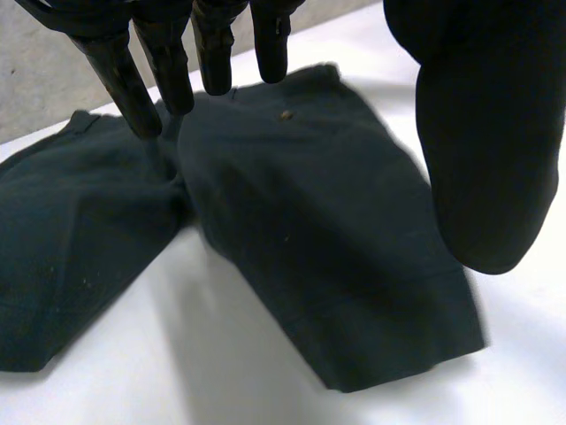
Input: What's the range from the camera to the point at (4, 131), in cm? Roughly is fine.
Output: 62
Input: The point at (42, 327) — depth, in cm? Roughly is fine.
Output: 19
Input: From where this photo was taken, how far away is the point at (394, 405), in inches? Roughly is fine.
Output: 6
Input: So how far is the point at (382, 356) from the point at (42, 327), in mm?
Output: 184
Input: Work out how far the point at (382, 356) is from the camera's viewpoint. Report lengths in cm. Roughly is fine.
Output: 16
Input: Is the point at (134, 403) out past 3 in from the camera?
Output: yes
